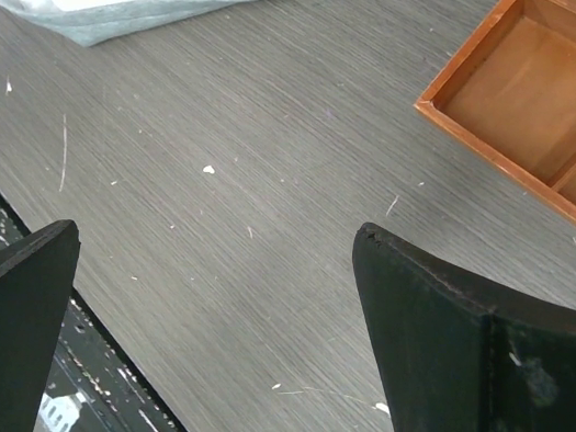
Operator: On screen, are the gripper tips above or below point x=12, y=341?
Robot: above
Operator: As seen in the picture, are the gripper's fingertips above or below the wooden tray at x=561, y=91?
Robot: below
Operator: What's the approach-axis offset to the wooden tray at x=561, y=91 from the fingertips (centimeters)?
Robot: 14.4 cm
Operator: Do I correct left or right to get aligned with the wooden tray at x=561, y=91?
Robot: right
